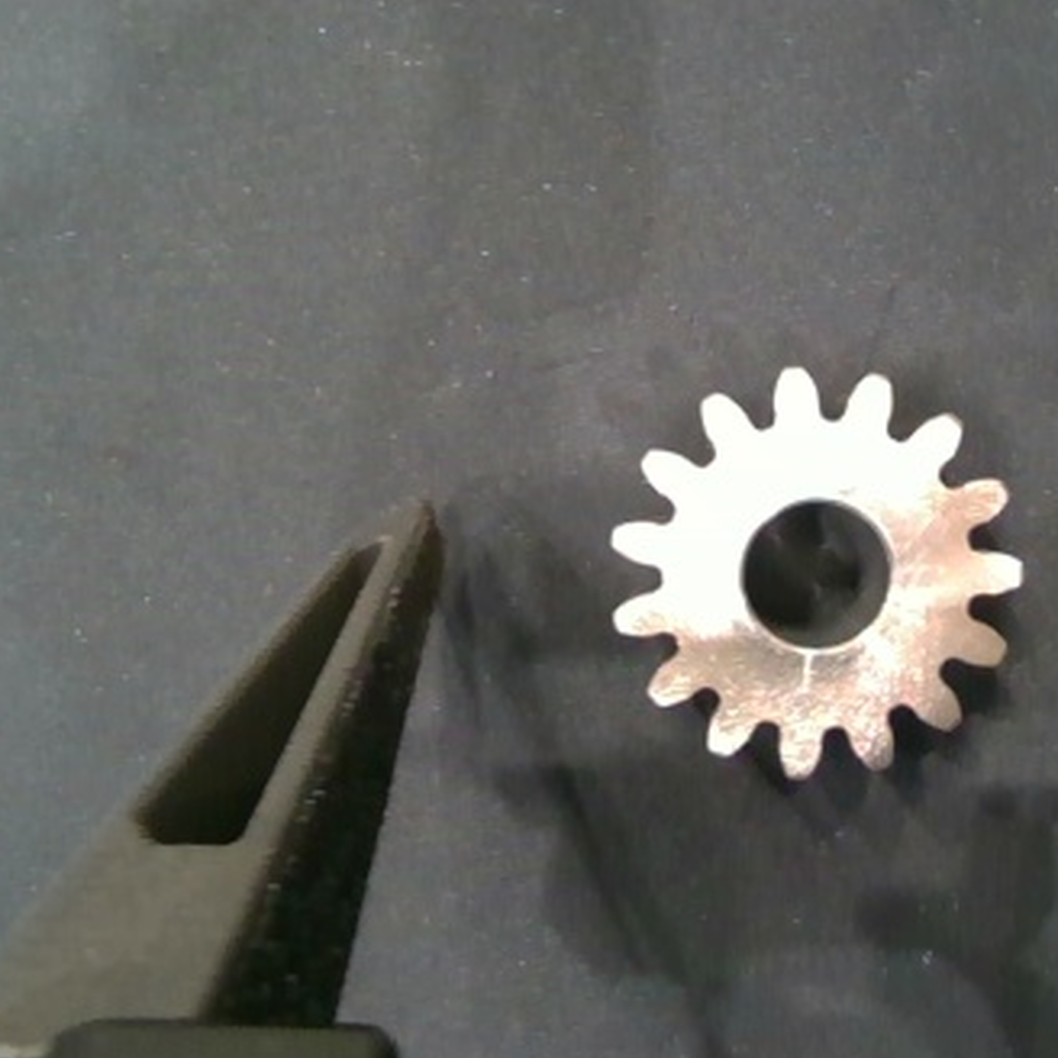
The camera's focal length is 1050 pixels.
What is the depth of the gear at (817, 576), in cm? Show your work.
True size: about 3.9 cm
Opposite edges: (817, 395), (817, 762)
Size in pixels = 762 - 395 = 367 px
Distance = focal length * true size / size in pixels = 1050 * 3.9 / 367 = 11.2 cm
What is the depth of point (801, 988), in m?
0.138
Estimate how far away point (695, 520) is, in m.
0.110
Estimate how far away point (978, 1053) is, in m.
0.138
